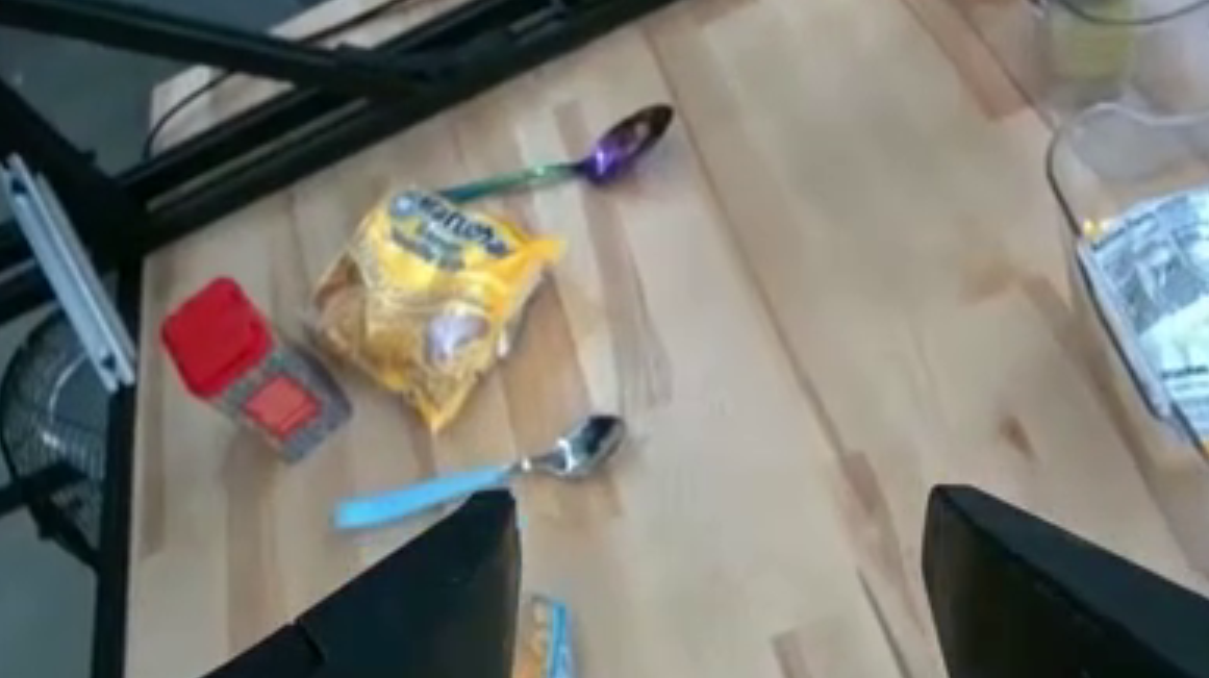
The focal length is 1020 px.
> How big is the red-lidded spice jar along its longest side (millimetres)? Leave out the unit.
97
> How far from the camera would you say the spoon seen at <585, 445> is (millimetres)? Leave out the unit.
483
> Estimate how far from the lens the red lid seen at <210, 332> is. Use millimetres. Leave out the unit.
502
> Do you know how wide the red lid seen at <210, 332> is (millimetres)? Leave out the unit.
46
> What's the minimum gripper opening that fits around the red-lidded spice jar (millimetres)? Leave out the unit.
44
